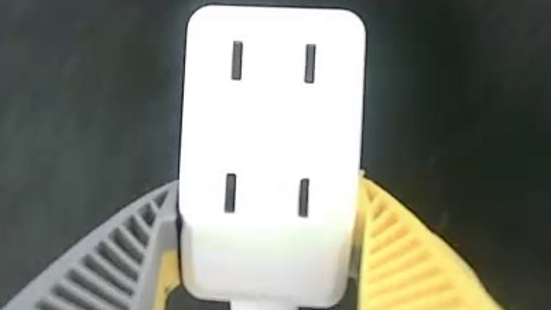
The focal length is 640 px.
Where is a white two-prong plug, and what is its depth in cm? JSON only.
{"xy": [273, 75], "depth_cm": 11.1}
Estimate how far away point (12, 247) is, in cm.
15.2
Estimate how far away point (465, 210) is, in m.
0.141
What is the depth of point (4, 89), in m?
0.147
